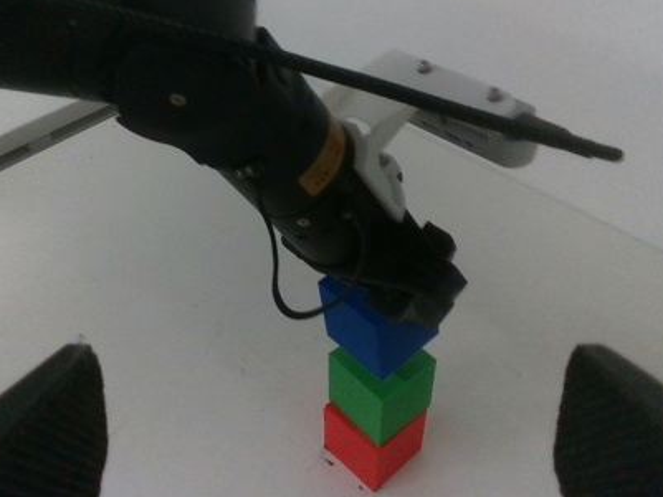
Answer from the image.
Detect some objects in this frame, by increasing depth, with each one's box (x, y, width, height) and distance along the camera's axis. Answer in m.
green cube: [329, 347, 107, 99]; 0.456 m
red cube: [324, 403, 103, 87]; 0.503 m

